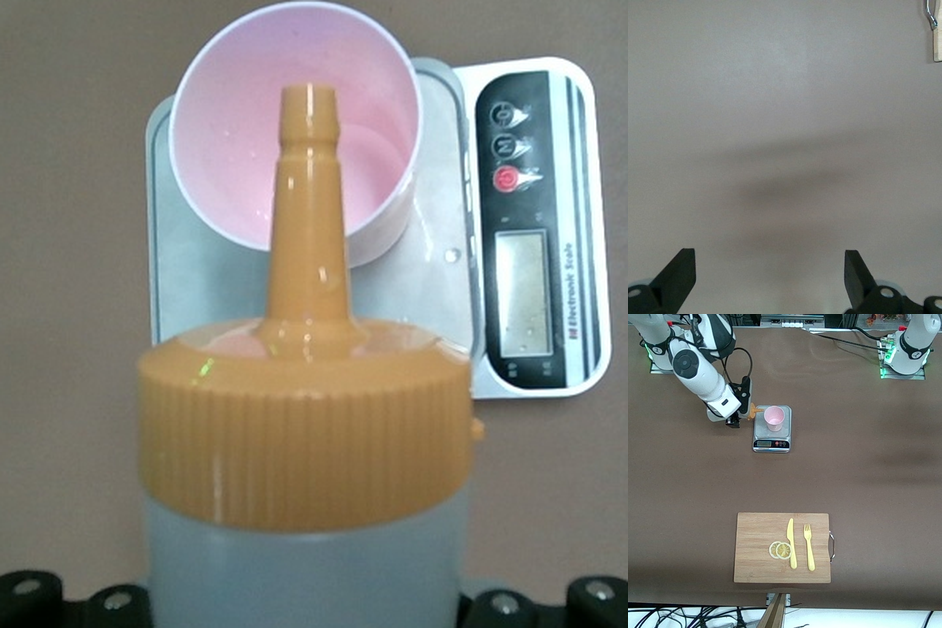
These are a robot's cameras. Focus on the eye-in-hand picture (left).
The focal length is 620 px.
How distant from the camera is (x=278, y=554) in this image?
7.6 cm

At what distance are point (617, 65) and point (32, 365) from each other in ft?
1.075

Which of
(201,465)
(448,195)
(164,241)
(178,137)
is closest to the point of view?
(201,465)

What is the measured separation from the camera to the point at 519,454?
0.271 m

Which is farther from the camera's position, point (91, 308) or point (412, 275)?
point (91, 308)

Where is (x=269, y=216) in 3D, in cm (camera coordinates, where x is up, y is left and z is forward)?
(3.8, 1.7, 24.4)

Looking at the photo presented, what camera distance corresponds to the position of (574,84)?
25.7cm

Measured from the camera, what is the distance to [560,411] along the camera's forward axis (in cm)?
26.7

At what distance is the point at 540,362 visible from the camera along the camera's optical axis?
0.827 ft

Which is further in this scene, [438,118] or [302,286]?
[438,118]

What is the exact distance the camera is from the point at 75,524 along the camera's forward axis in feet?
1.061

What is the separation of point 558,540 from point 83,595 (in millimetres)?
236

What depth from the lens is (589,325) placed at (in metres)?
0.248

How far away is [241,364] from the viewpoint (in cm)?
8.2

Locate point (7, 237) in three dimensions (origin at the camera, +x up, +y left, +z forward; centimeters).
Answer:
(4.1, 16.5, 34.6)

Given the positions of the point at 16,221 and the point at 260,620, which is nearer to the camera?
the point at 260,620

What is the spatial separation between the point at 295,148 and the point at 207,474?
0.050 metres

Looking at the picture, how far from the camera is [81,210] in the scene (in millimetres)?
336

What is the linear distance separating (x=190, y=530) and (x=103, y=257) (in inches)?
10.77

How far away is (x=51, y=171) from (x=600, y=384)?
0.982 feet

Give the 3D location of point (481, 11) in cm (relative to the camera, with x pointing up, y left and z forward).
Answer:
(14.6, -8.1, 29.0)

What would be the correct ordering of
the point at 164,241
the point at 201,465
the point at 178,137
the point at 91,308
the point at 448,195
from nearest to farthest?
the point at 201,465 < the point at 178,137 < the point at 448,195 < the point at 164,241 < the point at 91,308

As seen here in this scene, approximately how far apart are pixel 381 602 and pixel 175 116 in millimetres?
152
